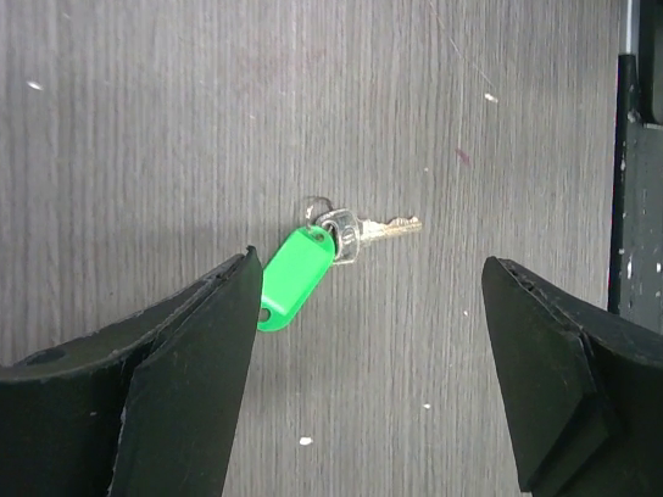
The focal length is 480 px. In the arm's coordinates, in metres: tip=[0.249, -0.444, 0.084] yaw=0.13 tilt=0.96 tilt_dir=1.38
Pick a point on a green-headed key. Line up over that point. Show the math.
Green-headed key: at (301, 262)
Going straight down, the gripper lands at: (318, 251)
Error right in the image: about -0.007 m
Error up in the image: about -0.004 m
Image right, in the arm's axes = (cos(yaw), sin(yaw)) = (cos(0.13), sin(0.13)) = (0.992, 0.130)
Image up, in the arm's axes = (-sin(yaw), cos(yaw)) = (-0.130, 0.992)
Move = error right * image right + error up * image up = -0.007 * (0.992, 0.130) + (-0.004) * (-0.130, 0.992) = (-0.006, -0.005) m
Goal = tip + move = (0.249, -0.444) + (-0.006, -0.005) = (0.243, -0.449) m
Distance to move = sqrt((-0.006)^2 + (-0.005)^2) = 0.008 m
Lined up already (within 0.02 m)? 0.008 < 0.02, so yes
